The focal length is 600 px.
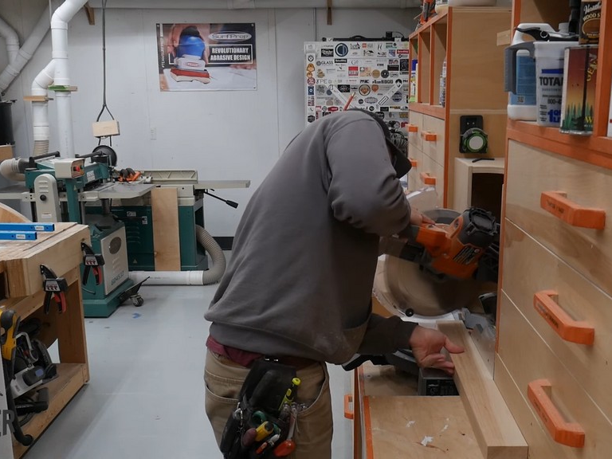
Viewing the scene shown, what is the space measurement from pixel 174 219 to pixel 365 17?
8.27 feet

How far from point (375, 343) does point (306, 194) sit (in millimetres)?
483

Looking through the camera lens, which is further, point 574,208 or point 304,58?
point 304,58

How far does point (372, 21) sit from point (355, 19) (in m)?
0.16

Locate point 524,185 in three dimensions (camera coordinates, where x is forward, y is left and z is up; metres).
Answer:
(1.22, -0.45, 0.09)

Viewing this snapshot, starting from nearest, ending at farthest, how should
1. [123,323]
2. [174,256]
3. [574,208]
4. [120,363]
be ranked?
[574,208] < [120,363] < [123,323] < [174,256]

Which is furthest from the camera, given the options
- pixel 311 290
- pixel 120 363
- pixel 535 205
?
pixel 120 363

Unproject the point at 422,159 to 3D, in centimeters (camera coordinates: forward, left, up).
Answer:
(262, -52, 31)

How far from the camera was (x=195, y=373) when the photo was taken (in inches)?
123

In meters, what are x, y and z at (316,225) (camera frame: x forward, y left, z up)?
(1.44, -0.03, 0.01)

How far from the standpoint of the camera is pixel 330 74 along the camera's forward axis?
4.91 m

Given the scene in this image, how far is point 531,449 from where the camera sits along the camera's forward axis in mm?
1161

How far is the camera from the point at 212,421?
1.62 metres

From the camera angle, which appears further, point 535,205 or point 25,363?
point 25,363

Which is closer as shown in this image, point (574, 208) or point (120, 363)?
point (574, 208)

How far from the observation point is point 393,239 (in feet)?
5.59

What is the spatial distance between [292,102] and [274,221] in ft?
13.9

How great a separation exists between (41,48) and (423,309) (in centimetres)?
496

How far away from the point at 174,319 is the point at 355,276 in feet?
8.55

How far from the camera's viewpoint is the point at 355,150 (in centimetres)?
137

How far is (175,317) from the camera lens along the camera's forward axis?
3.94 m

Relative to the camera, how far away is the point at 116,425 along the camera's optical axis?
2684mm

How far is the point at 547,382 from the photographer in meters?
1.07
